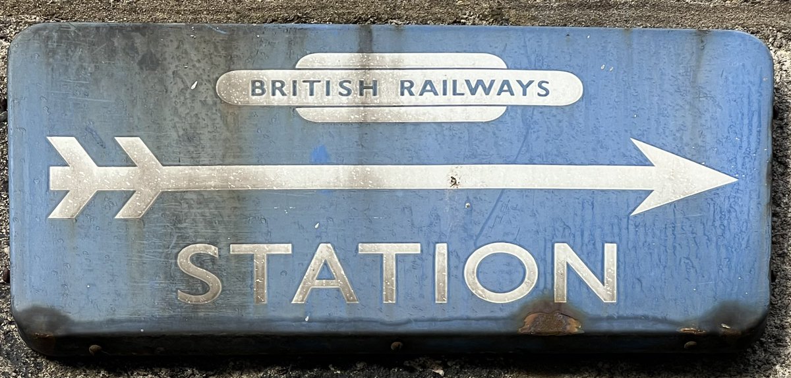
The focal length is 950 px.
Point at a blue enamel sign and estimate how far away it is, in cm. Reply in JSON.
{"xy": [391, 189], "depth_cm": 114.2}
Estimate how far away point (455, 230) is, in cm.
114.1
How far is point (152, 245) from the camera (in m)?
1.131
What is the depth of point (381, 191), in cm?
114.1
